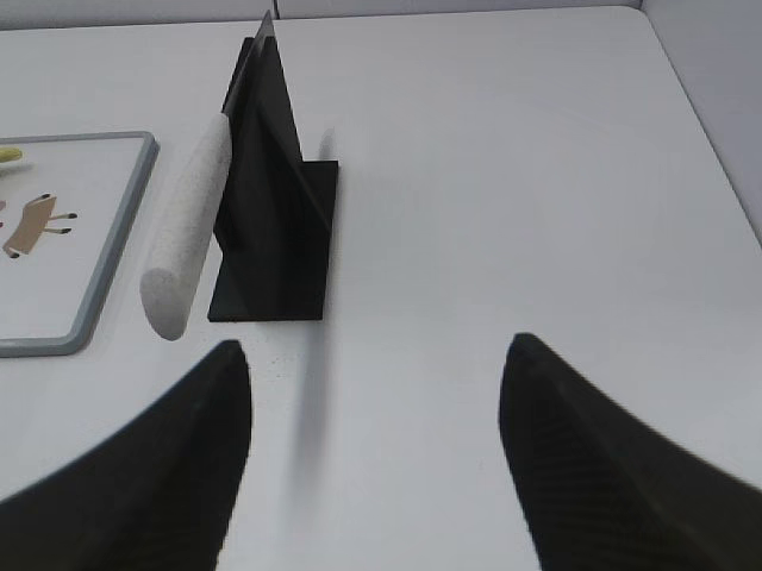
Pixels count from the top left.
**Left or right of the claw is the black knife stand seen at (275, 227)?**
left

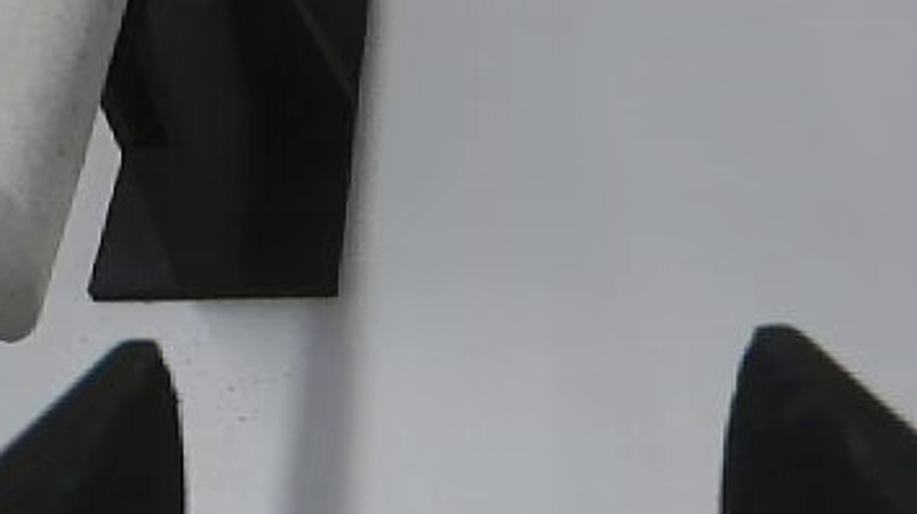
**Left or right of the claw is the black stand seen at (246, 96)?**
left

